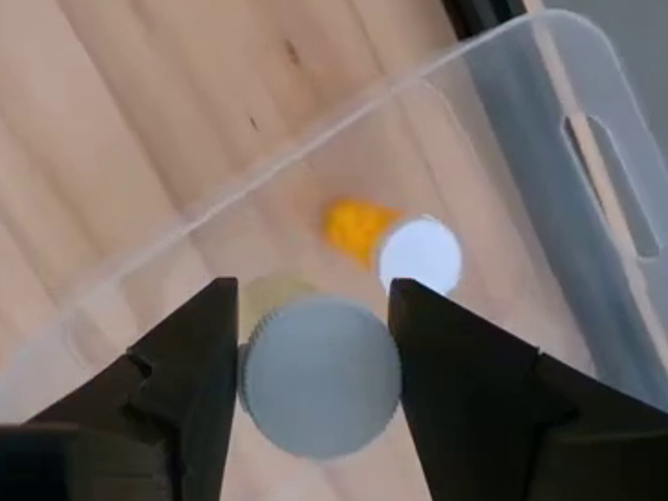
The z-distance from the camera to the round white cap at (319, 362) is 3.4 in.
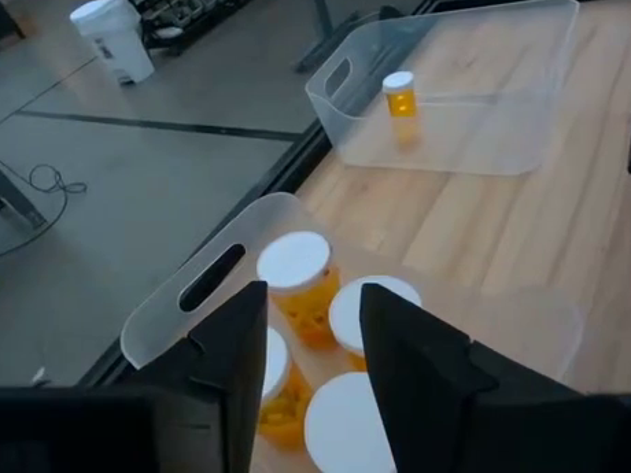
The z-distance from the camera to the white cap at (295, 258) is 10.5 in.
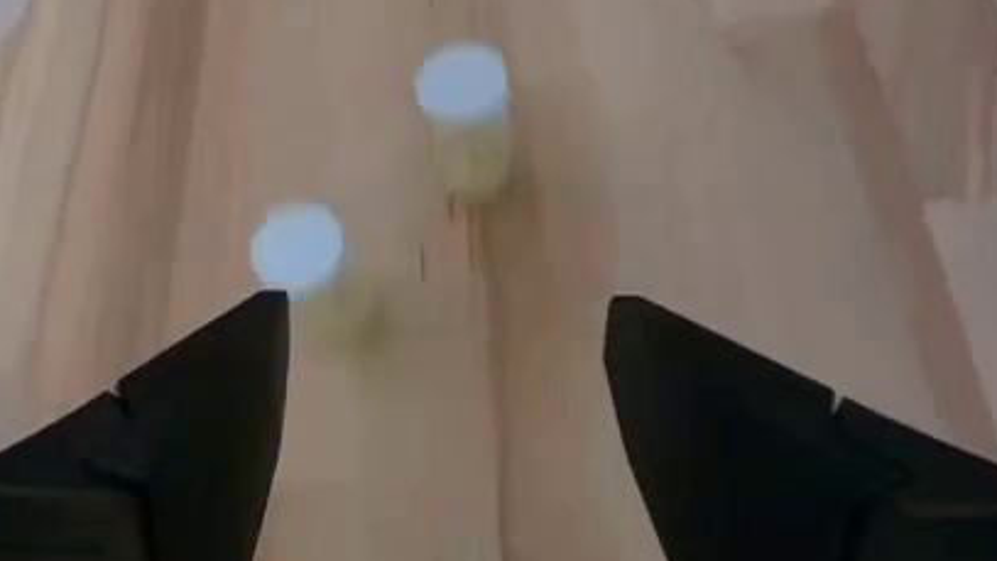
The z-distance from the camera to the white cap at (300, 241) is 8.6 in.
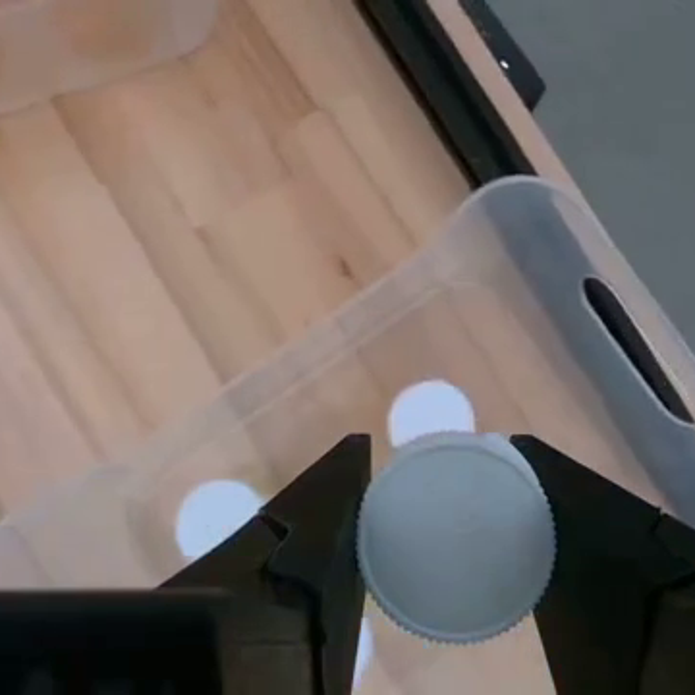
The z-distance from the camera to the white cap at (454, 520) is 2.7 in.
